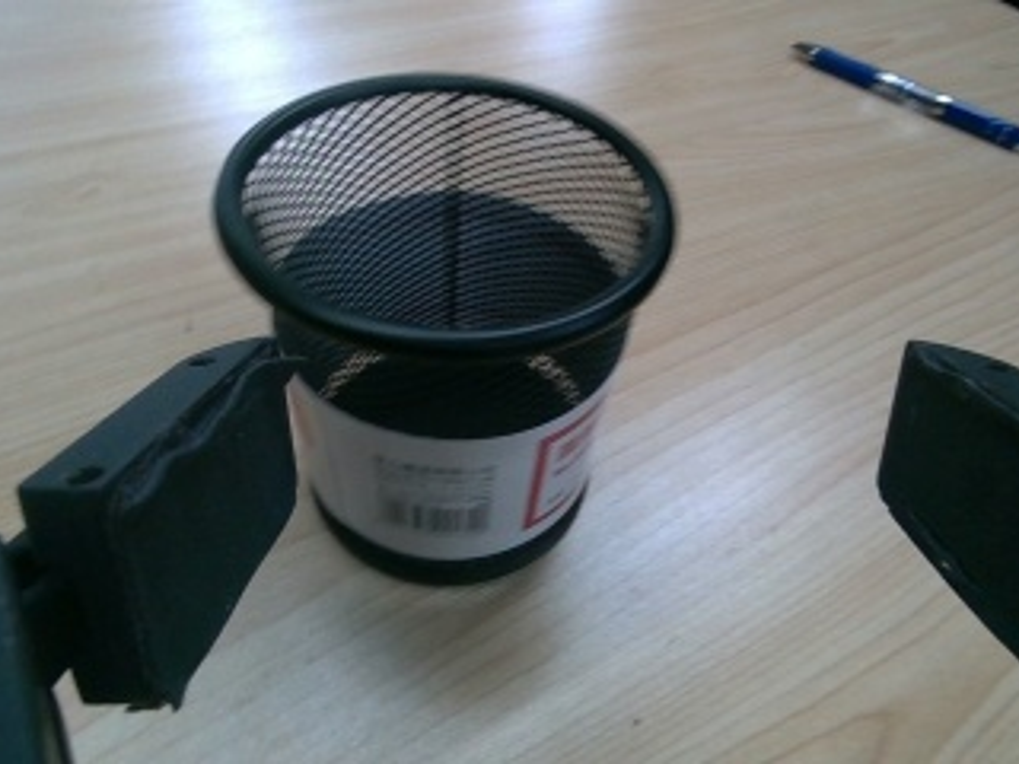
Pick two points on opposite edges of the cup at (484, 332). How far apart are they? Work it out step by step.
Physical size ≈ 12.1 cm
Edge pixels: (395, 76), (556, 539)
Size in the image = sqrt((556 - 395)^2 + (539 - 76)^2) = 490 px
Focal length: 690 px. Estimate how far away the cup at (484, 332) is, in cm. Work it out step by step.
Depth = focal length * physical size / size in the image = 690 * 12.1 / 490 = 17.0 cm
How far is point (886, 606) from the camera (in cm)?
19.8
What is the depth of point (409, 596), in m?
0.185
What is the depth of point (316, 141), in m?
0.150
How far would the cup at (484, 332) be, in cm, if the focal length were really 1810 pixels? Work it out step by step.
Depth = focal length * physical size / size in the image = 1810 * 12.1 / 490 = 44.7 cm
